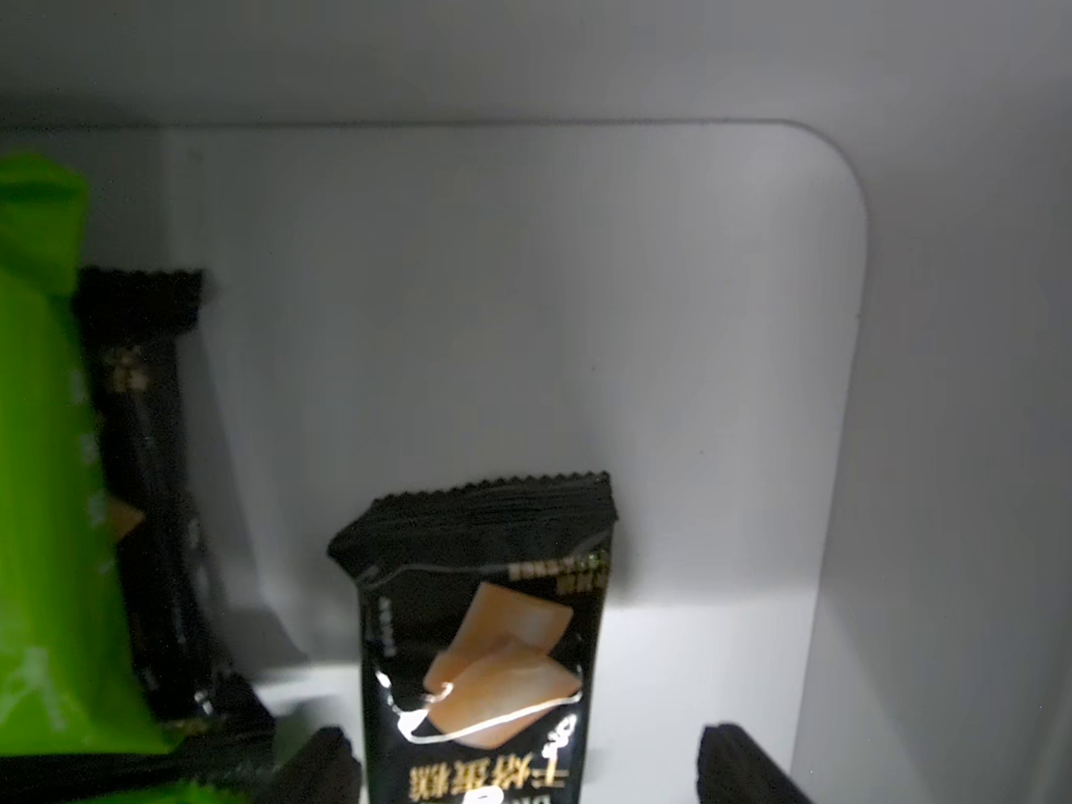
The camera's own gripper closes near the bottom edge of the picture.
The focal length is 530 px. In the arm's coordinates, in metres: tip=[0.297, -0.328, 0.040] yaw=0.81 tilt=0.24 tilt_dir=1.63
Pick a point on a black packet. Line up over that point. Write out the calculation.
Black packet: pixel (474, 565)
Going straight down, the gripper lands at: (504, 736)
Offset right in the picture ≈ -0.005 m
Offset up in the picture ≈ 0.033 m
Picture right, in the arm's axes = (cos(yaw), sin(yaw)) = (cos(0.81), sin(0.81)) = (0.689, 0.724)
Picture up, in the arm's axes = (-sin(yaw), cos(yaw)) = (-0.724, 0.689)
Move = offset right × picture right + offset up × picture up = -0.005 × (0.689, 0.724) + 0.033 × (-0.724, 0.689) = (-0.027, 0.019) m
Goal = tip + move = (0.297, -0.328) + (-0.027, 0.019) = (0.270, -0.309) m
Distance to move = √((-0.027)² + 0.019²) = 0.033 m
Already lined up (within 0.02 m)? 0.033 ≥ 0.02, so no
